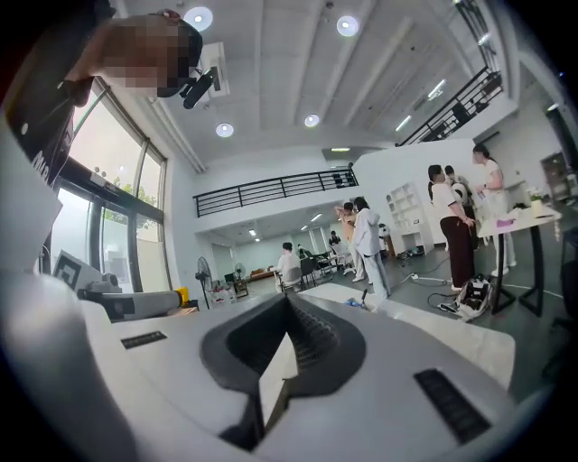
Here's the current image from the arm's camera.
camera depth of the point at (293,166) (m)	5.21
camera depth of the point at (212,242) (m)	5.45
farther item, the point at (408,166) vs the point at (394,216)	point at (394,216)
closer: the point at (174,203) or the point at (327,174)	point at (174,203)
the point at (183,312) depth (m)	1.86
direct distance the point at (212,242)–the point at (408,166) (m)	7.54
